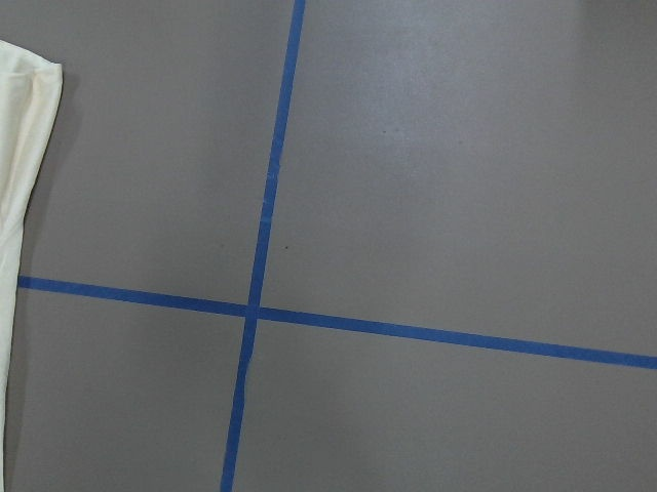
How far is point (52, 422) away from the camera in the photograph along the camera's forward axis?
1.272 ft

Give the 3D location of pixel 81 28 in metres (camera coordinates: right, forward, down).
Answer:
(-0.221, 0.421, -0.193)

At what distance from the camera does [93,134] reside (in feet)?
1.351

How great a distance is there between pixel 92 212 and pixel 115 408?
0.165m

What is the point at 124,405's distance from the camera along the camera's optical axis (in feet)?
1.275

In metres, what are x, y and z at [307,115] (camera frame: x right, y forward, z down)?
(-0.019, 0.411, -0.112)

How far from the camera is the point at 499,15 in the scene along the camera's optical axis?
0.419 metres

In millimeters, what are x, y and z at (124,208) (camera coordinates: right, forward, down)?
(-175, 405, -31)

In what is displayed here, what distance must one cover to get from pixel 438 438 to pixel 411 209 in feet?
0.619

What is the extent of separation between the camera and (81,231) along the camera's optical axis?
0.403 m

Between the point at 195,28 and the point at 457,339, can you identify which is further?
the point at 195,28

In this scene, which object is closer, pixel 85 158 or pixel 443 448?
pixel 443 448

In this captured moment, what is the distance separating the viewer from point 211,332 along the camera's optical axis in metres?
0.394

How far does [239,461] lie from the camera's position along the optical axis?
38.4cm

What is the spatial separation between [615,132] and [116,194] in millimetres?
432

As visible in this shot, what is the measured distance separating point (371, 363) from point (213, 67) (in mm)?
289

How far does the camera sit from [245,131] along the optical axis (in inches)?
16.15

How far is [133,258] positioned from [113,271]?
20mm

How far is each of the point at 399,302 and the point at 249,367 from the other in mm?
135

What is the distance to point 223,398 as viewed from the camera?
1.275 feet
